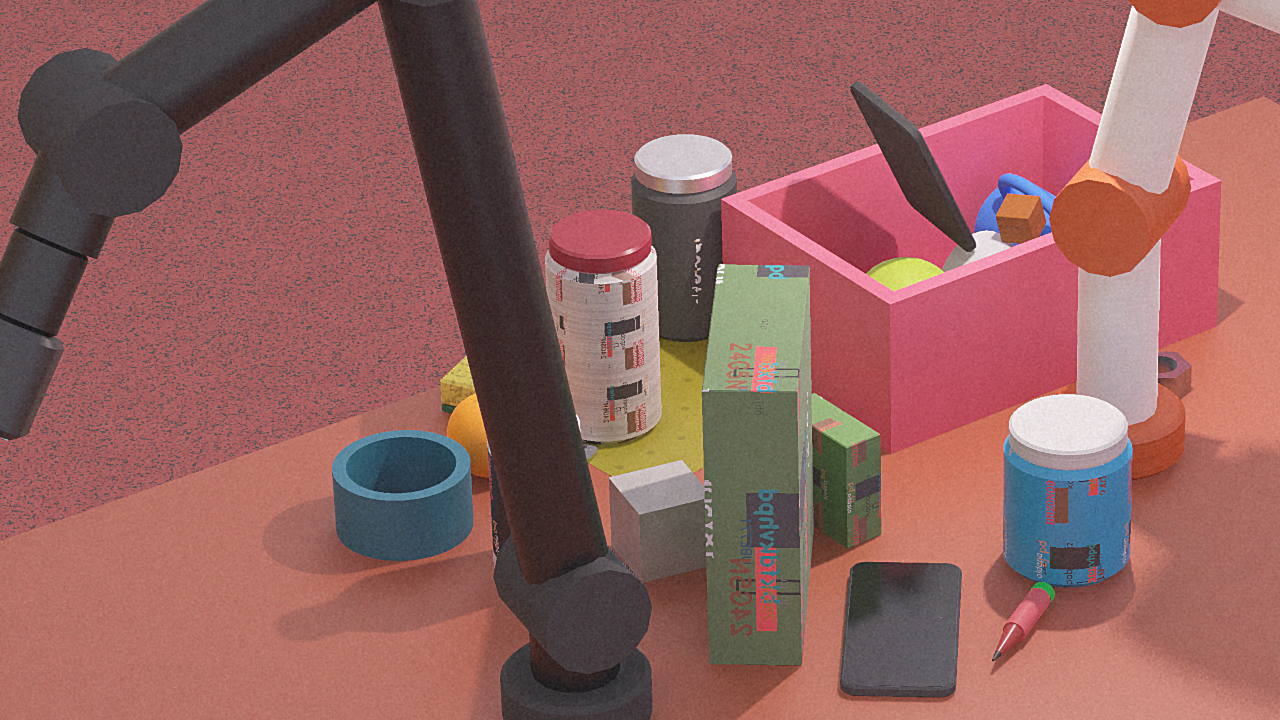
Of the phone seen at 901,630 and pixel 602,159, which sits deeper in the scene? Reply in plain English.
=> That would be pixel 602,159.
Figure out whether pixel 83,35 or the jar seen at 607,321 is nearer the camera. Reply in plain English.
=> Closer: the jar seen at 607,321
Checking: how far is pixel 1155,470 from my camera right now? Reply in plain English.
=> It's roughly 11.4 feet from the lens.
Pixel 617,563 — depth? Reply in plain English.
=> Roughly 10.4 feet.
